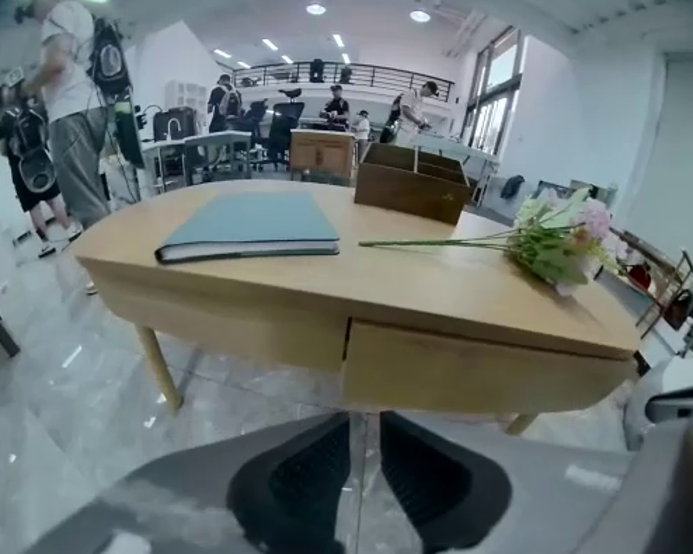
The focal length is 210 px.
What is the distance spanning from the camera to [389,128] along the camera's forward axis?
9.531 ft

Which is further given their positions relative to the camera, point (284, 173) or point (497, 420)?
point (284, 173)

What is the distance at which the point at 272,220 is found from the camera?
20.1cm

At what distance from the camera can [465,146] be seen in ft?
7.948

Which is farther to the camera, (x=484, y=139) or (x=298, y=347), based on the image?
(x=484, y=139)

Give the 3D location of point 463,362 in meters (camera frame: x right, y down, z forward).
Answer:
(0.092, 0.065, 0.142)

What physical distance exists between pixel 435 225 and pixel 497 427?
1.935ft

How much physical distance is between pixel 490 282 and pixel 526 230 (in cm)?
10.6

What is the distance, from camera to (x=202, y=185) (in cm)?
49.5

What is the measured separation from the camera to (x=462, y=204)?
333 mm

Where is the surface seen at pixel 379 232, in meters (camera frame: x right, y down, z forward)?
(0.039, -0.054, 0.248)

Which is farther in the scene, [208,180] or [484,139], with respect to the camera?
[484,139]

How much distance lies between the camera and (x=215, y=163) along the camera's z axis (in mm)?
2448

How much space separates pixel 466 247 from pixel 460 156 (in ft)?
10.636

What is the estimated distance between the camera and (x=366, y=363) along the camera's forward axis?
157mm

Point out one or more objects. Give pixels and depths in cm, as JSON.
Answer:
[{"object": "blue notebook", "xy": [251, 227], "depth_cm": 18.1}, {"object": "wooden box", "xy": [413, 184], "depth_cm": 33.9}, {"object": "tabletop", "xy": [365, 277], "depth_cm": 15.3}]

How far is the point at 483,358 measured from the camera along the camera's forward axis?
0.138 meters

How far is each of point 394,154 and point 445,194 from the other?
0.151 m
